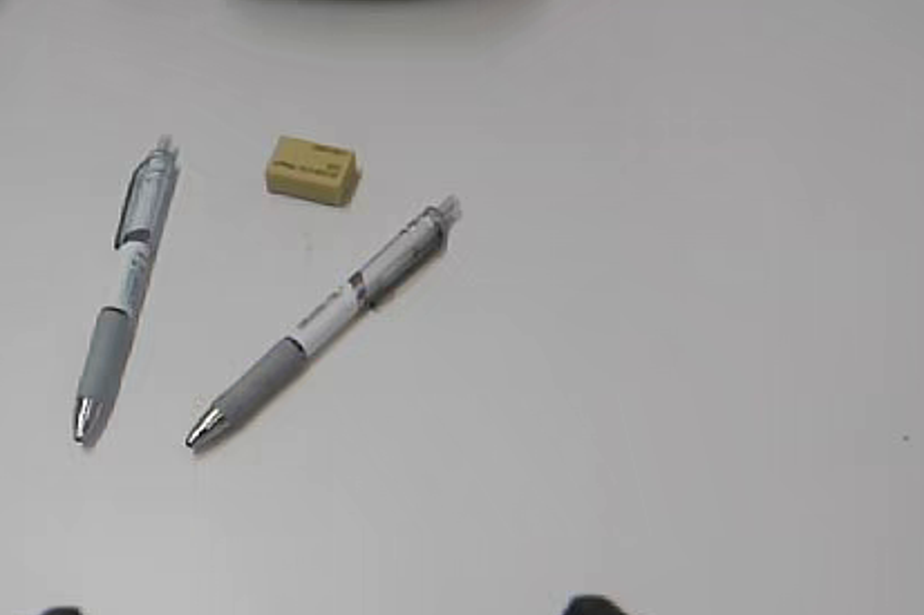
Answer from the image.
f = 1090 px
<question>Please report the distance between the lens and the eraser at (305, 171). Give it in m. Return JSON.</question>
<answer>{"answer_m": 0.434}</answer>
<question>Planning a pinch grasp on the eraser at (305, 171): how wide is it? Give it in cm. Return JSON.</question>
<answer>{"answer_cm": 2.3}</answer>
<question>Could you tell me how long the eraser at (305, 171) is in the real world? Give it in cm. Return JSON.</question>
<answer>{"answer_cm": 3.5}</answer>
